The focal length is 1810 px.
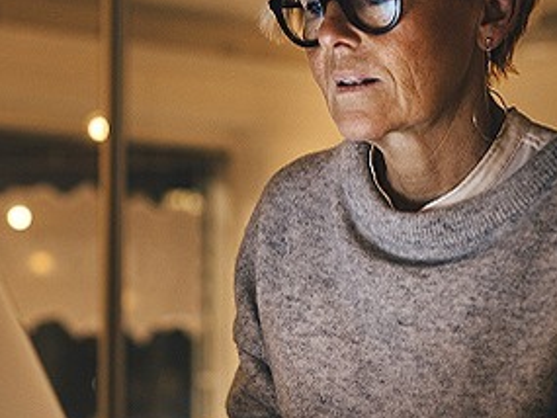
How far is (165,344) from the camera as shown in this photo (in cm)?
738

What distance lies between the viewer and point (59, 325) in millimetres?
7003

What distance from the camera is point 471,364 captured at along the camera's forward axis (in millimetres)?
1605

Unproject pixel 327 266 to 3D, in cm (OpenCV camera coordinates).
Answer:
(5, 6, 173)

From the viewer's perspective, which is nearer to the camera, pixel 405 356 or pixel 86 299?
pixel 405 356

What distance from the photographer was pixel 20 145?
6914mm

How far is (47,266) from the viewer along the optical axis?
22.8 feet

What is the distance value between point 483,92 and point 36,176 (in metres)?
5.29

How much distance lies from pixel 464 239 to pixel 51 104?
17.5ft

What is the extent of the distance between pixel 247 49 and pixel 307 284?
5682 millimetres

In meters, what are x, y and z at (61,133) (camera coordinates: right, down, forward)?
(-0.84, -0.29, 7.03)

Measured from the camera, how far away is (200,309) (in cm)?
748

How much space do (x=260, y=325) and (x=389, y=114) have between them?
25 cm

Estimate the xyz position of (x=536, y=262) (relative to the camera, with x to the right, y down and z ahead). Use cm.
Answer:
(22, 5, 158)

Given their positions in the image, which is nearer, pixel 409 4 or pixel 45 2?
pixel 409 4

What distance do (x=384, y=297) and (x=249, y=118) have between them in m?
5.75

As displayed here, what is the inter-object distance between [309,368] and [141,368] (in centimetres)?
569

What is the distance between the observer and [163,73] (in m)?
7.06

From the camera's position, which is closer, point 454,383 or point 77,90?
point 454,383

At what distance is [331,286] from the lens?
171 centimetres

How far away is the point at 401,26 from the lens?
1.70 m
